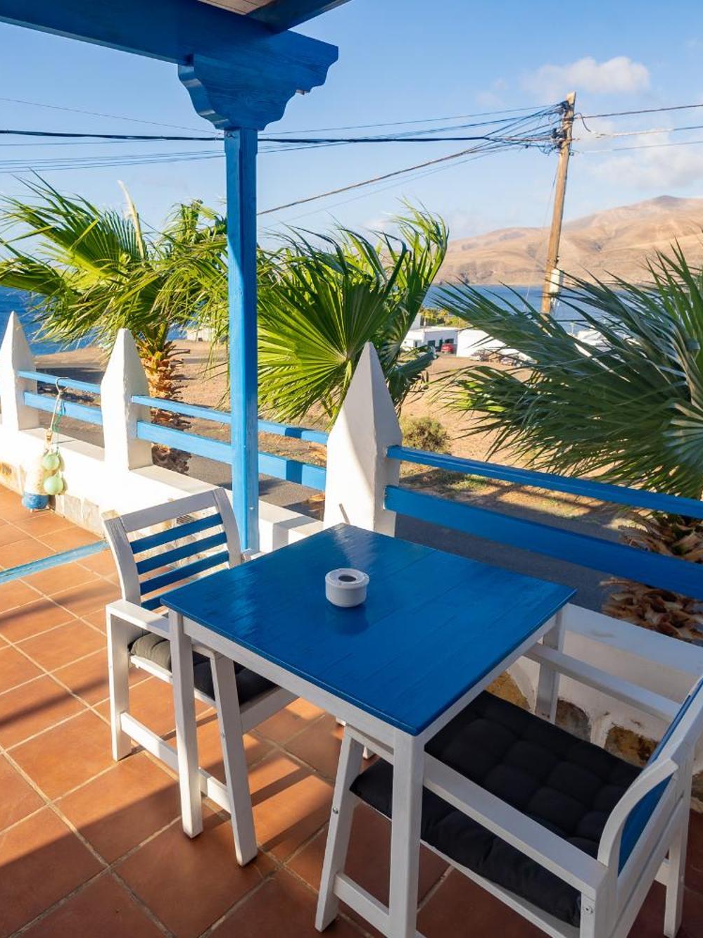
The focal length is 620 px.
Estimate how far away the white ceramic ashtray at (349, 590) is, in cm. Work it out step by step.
Opposite edges: (324, 588), (367, 588)
Actual span ≈ 12.0 cm
Span in the image = 367 - 324 = 43 px
Distance = focal length × actual span / span in the image = 620 × 12.0 / 43 = 173.0 cm
